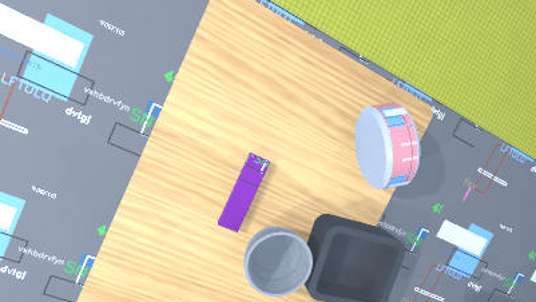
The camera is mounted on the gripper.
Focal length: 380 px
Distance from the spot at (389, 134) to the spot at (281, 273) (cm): 19.2
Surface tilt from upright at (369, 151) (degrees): 0
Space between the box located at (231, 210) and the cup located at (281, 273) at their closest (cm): 1.6
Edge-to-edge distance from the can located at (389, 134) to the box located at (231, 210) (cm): 9.8
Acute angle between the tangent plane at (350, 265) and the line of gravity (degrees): 90
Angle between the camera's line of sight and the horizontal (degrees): 79
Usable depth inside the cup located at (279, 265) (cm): 4.7
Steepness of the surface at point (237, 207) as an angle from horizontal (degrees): 1
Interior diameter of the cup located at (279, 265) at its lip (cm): 6.4
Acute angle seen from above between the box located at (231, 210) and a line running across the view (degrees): 65
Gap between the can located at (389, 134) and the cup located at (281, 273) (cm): 9.1
